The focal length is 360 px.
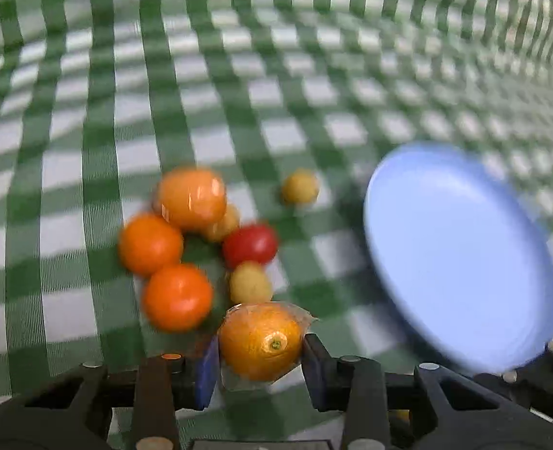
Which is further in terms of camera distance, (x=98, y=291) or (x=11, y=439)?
(x=98, y=291)

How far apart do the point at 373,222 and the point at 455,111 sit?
0.258 meters

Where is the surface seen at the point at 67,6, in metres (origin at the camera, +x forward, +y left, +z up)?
(0.332, 0.255, 0.281)

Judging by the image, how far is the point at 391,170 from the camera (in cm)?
28.3

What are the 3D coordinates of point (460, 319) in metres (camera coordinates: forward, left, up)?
(0.233, -0.136, -0.067)

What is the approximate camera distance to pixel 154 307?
0.180 metres

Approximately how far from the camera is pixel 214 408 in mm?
175

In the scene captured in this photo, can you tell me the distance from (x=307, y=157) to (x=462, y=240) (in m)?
0.151

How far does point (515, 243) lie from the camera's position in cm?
28.7

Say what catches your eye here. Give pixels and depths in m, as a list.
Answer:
- green checked tablecloth [224,77]: 0.343 m
- wrapped orange [261,347]: 0.136 m

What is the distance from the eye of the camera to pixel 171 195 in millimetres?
200

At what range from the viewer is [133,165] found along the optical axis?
0.262m

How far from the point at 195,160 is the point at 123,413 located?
0.631ft

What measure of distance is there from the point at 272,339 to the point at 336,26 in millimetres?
462

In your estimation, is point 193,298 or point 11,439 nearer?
point 11,439

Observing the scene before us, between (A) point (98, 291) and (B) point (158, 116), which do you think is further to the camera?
(B) point (158, 116)

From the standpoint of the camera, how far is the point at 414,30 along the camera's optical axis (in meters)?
0.520

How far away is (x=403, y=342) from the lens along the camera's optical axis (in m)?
0.217
